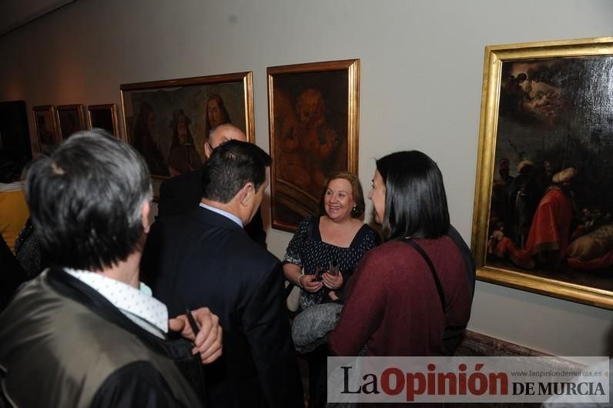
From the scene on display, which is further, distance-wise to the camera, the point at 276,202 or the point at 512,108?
the point at 276,202

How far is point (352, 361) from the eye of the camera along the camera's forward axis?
1.88m

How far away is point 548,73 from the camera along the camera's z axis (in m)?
2.33

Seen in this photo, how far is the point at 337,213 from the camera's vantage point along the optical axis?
3.01 metres

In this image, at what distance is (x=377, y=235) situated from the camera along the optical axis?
3021 mm

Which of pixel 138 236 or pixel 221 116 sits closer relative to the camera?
pixel 138 236

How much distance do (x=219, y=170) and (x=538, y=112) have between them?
195cm

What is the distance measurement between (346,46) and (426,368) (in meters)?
2.48

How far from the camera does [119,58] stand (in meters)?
5.50

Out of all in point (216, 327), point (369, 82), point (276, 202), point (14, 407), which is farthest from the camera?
point (276, 202)

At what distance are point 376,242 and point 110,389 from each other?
2.38 m

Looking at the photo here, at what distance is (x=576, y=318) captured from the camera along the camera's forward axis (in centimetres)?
251

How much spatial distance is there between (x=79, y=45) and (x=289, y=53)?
4.51m

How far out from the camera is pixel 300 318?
230 centimetres

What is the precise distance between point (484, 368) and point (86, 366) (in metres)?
2.92

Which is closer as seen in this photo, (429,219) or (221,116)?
(429,219)

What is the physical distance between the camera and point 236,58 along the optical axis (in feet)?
13.1

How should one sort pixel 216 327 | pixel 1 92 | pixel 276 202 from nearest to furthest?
pixel 216 327, pixel 276 202, pixel 1 92

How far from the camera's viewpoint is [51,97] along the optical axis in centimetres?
716

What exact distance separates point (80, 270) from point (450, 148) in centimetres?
250

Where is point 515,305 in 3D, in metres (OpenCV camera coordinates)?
(1.47, 0.71, 2.74)

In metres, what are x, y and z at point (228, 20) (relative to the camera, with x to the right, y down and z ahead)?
(-0.80, -1.87, 3.97)

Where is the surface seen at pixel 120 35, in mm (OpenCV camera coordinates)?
(-2573, -2328, 5391)
